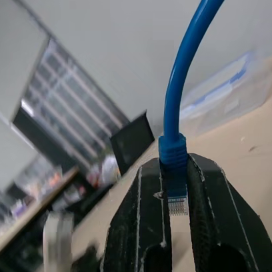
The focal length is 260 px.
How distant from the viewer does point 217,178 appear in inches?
2.88

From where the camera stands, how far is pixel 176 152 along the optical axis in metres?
0.09

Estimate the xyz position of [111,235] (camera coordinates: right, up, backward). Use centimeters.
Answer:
(-0.6, -2.4, -6.3)

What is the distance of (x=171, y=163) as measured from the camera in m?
0.09

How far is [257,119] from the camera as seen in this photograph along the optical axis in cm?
40.6

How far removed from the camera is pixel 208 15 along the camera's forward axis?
68 millimetres

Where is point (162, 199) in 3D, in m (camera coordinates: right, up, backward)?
(0.007, -0.016, -0.067)

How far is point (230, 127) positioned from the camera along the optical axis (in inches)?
18.12

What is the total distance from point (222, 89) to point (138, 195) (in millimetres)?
404

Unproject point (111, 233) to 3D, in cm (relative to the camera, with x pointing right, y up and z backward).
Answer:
(-0.6, -2.3, -6.3)

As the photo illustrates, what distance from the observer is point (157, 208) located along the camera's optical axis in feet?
0.21

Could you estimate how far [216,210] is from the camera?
0.06 metres

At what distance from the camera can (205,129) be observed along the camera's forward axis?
0.53 m

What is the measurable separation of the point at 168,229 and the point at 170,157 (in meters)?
0.03
